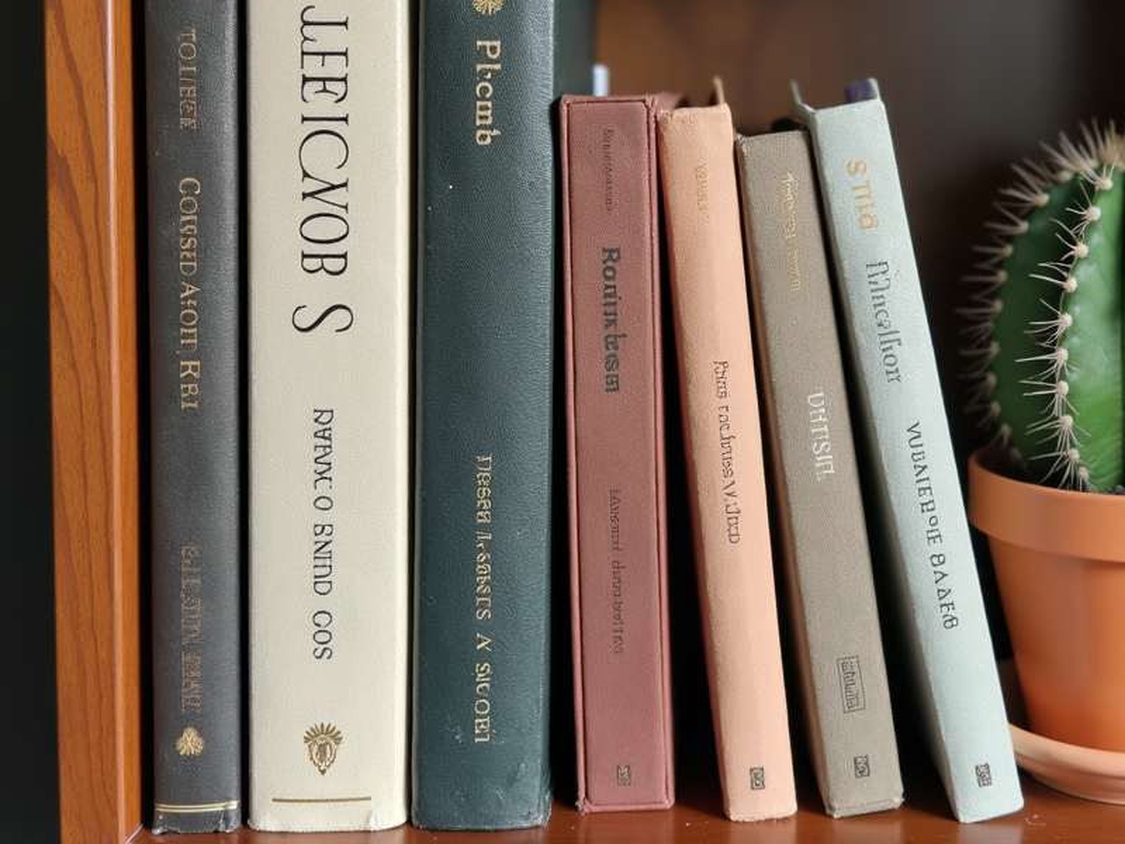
the gray book @ 819,483 estimated length: 18.0 cm
est. length of the maroon book @ 618,455: 18.4 cm
